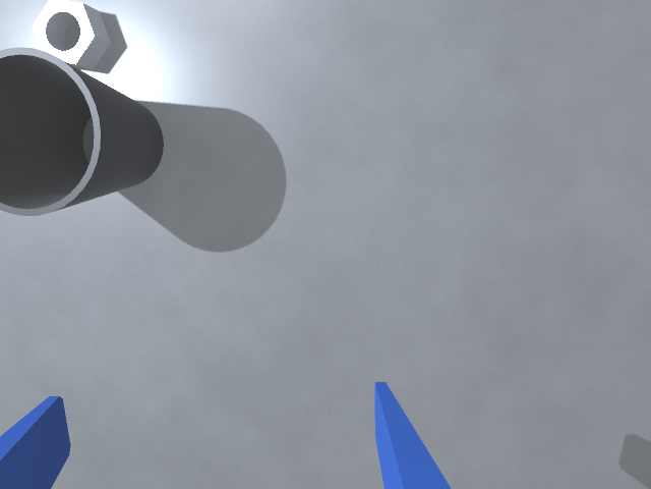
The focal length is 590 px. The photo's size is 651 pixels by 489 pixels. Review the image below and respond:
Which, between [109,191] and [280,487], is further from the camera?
[280,487]

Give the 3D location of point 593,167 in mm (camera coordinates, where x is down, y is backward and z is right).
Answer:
(-39, -298, 135)

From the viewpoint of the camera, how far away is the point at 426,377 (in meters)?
0.324

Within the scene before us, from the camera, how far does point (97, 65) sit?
333 mm

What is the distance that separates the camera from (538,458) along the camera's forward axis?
32.0 cm

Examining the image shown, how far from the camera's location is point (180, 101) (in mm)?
328

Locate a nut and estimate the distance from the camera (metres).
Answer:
[58,24], 0.326 metres

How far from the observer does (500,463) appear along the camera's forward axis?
0.323m

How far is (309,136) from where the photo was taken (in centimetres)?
31.9

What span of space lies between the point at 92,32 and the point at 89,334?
17.2 centimetres

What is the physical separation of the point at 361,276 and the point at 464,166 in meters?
0.080

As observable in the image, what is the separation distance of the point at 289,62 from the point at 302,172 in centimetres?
5.9

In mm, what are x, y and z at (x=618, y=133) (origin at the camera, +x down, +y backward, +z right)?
(-55, -295, 146)

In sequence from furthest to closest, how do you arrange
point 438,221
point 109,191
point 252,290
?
point 252,290, point 438,221, point 109,191

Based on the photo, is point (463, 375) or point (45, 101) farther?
point (463, 375)

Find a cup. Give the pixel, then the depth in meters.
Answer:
(64, 136), 0.321 meters

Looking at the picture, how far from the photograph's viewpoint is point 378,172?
31.5 centimetres

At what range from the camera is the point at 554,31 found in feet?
0.964

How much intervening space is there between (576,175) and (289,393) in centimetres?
19.4
